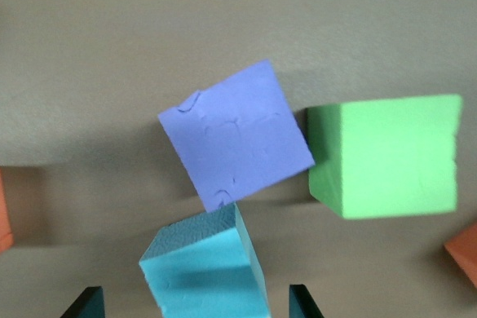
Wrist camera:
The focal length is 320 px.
side-to-side offset of the purple block at column 235, row 134 from fingertips
Reply in plain English.
=> Estimate: 2.0 centimeters to the right.
How much left-right adjustment before the fingers are lined up with the green block at column 383, row 153? Reply in plain English.
=> 9.4 centimeters to the right to line up with the green block at column 383, row 153.
The light blue block at column 200, row 265 is the target. How far do I shift sideways and vertically to align? Reply in plain English.
=> Adjust 0.2 centimeters to the right and 0.9 centimeters up.
